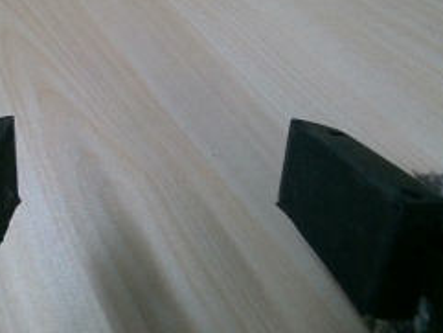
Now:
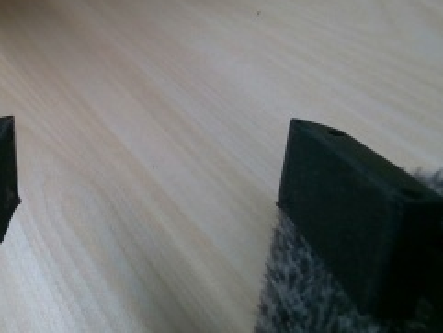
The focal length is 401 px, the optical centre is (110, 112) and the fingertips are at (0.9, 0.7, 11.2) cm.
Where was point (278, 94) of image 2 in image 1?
[375, 79]
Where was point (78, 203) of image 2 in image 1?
[119, 191]
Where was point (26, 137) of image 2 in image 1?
[57, 104]
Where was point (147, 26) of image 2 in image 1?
out of view
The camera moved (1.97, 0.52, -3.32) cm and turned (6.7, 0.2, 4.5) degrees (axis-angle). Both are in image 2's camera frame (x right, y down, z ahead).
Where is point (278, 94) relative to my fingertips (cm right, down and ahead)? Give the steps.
Match in image 1: (375, 79)
Lens distortion: small
Corrected for the turn = (375, 79) rotated by (-6.7, -0.2, -4.5) degrees = (370, 105)
Shift in x = 370 - 278 = 92 px
Pixels from centre = 370 - 110 = 260 px
Depth = (focal length * move right - pixels from centre * move ahead) / shift = (401 * 1.97 - 260 * (-3.32)) / 92 = (789.97 - (-863.2)) / 92 = 1653.17 / 92 = 18.0 cm
Right of the camera = (x - centre x) * depth / focal length = (278 - 110) * 18.0 / 401 = 7.5 cm
Down from the camera = (y - centre y) * depth / focal length = (94 - 112) * 18.0 / 401 = -0.8 cm
From the fingertips = (right, down, depth) - fingertips = (7.5, -0.8, 18.0) - (0.9, 0.7, 11.2) = (6.6, -1.5, 6.8) cm
Between the fingers? no
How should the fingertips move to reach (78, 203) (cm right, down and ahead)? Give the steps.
Match in image 1: (119, 191)
Lens distortion: small
Corrected for the turn = (119, 191) rotated by (-6.7, -0.2, -4.5) degrees = (126, 240)
Shift in x = 126 - 78 = 48 px
Pixels from centre = 126 - 110 = 16 px
Depth = (focal length * move right - pixels from centre * move ahead) / shift = (401 * 1.97 - 16 * (-3.32)) / 48 = (789.97 - (-53.12)) / 48 = 843.09 / 48 = 17.6 cm
Right of the camera = (x - centre x) * depth / focal length = (78 - 110) * 17.6 / 401 = -1.4 cm
Down from the camera = (y - centre y) * depth / focal length = (203 - 112) * 17.6 / 401 = 4.0 cm
From the fingertips = (right, down, depth) - fingertips = (-1.4, 4.0, 17.6) - (0.9, 0.7, 11.2) = (-2.3, 3.3, 6.4) cm
Between the fingers? no
